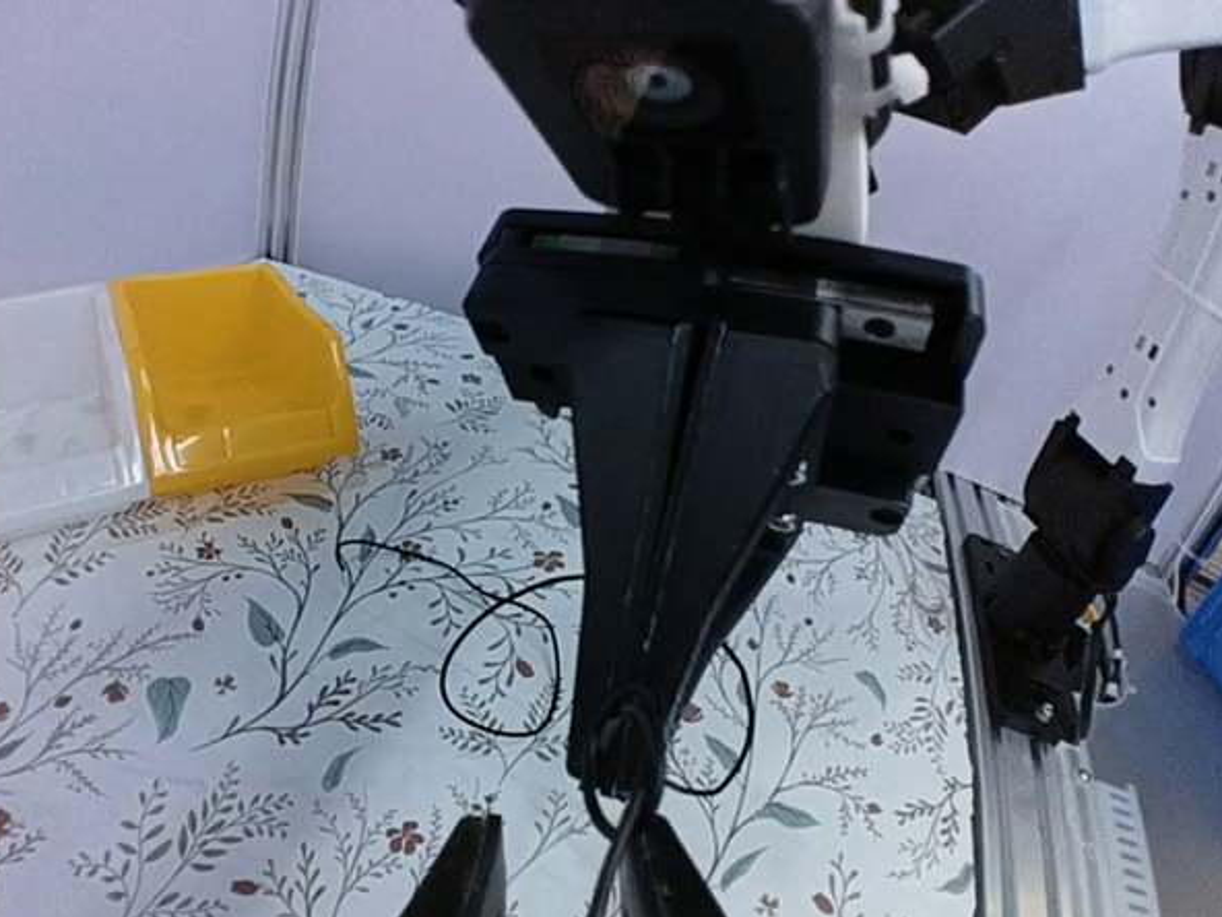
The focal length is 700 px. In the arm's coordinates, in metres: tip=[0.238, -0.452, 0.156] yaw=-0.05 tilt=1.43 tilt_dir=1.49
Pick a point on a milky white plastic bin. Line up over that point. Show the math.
Milky white plastic bin: pixel (27, 443)
Going straight down, the gripper lands: below the image
Offset right in the image ≈ -0.311 m
Offset up in the image ≈ 0.258 m
Image right, in the arm's axes = (cos(yaw), sin(yaw)) = (cos(-0.05), sin(-0.05)) = (0.999, -0.050)
Image up, in the arm's axes = (-sin(yaw), cos(yaw)) = (0.050, 0.999)
Move = offset right · image right + offset up · image up = -0.311 · (0.999, -0.050) + 0.258 · (0.050, 0.999) = (-0.298, 0.273) m
Goal = tip + move = (0.238, -0.452) + (-0.298, 0.273) = (-0.060, -0.179) m
Distance to move = √((-0.298)² + 0.273²) = 0.404 m
Lined up before the move (within 0.02 m)? 0.404 ≥ 0.02, so no
